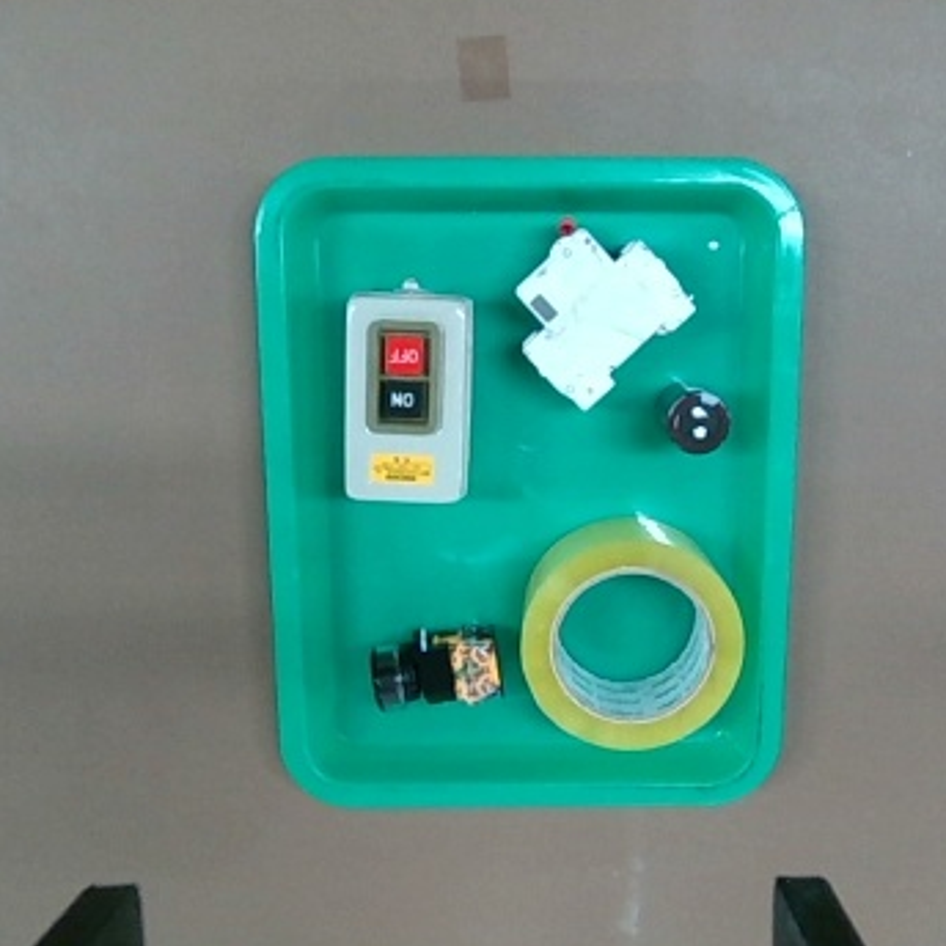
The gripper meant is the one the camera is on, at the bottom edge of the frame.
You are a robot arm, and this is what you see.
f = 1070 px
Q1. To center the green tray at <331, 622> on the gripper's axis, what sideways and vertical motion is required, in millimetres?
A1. Left: 97 millimetres / down: 39 millimetres.

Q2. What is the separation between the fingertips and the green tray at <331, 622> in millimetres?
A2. 414 millimetres.

